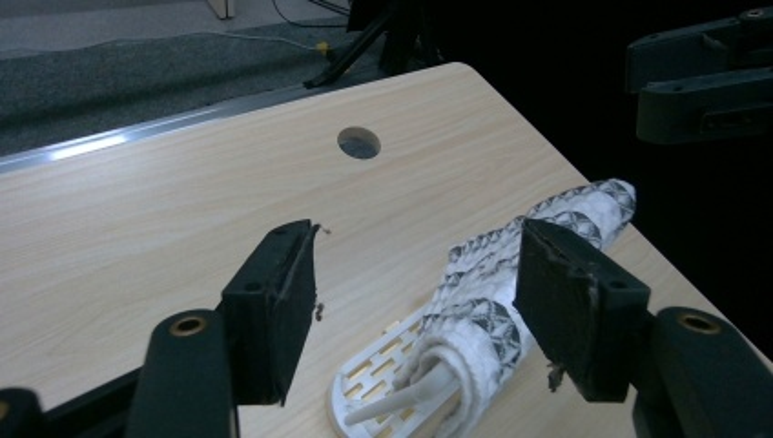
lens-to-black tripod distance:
1351 mm
